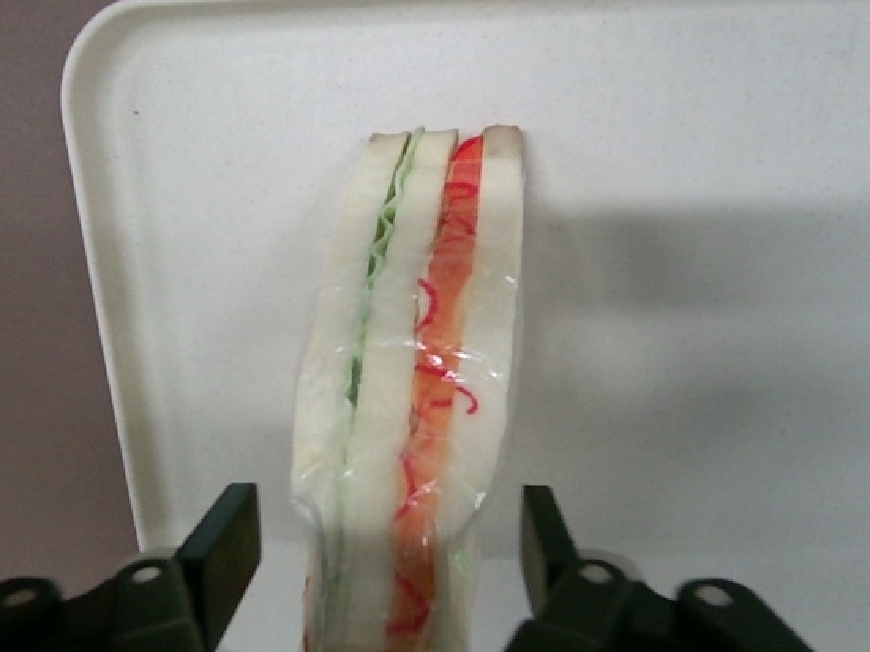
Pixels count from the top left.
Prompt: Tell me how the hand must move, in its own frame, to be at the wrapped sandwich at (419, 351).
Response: Right 0.8 centimetres, up 4.8 centimetres, back 2.4 centimetres.

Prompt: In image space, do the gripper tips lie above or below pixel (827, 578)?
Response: Above.

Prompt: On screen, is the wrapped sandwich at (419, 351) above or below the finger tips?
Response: Above.

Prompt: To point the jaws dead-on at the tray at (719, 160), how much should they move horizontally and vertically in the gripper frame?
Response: Right 9.4 centimetres, up 9.2 centimetres.

